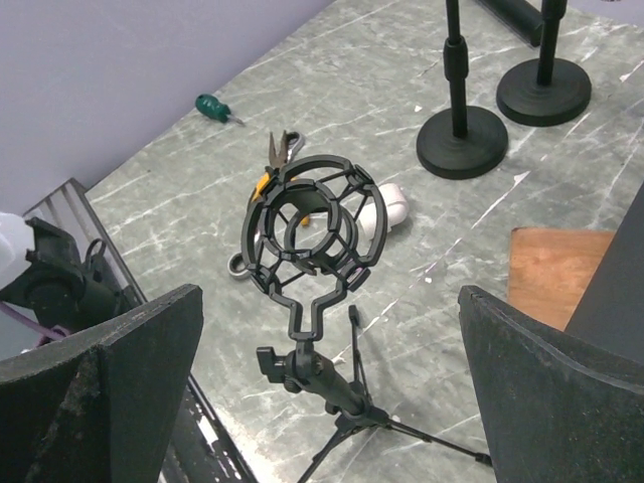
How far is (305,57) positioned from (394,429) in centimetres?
59.5

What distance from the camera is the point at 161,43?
702 mm

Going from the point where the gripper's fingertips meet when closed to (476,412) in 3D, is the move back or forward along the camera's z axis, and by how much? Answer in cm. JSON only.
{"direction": "forward", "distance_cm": 22.9}

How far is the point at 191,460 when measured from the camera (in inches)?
17.19

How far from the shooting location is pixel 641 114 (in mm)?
477

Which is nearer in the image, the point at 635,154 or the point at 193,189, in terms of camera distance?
the point at 635,154

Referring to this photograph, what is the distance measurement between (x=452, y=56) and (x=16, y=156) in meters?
0.64

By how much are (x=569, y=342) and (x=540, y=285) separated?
1.152 ft

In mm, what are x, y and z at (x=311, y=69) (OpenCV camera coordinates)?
(-16, -277, 705)

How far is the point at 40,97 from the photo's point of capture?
0.65 meters

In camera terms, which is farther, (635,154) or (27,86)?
(27,86)

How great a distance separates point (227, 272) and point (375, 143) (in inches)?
10.02

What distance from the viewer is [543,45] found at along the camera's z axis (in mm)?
474

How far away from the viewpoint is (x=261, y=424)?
0.43 m

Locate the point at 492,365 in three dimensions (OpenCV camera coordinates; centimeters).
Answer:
(4.5, 3.3, 11.3)

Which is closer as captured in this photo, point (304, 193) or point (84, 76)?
point (304, 193)

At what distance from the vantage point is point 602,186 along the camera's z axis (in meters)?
0.45

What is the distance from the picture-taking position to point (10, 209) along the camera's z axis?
0.71 m

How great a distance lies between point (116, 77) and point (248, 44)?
0.23m

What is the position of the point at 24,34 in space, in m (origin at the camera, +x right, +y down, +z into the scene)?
(-0.395, -0.275, 0.596)

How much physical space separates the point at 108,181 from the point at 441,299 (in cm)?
56.4

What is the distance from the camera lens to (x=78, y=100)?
0.68 m

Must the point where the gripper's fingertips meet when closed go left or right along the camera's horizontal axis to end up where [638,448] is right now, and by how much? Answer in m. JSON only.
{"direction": "right", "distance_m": 0.040}

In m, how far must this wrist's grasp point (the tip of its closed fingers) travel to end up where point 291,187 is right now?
0.14

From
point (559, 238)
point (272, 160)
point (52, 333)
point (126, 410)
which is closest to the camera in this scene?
point (126, 410)

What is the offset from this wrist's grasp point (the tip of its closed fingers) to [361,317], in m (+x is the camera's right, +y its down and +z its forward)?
(0.040, 0.062, 0.309)

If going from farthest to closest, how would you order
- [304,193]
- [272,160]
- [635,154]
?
[272,160], [635,154], [304,193]
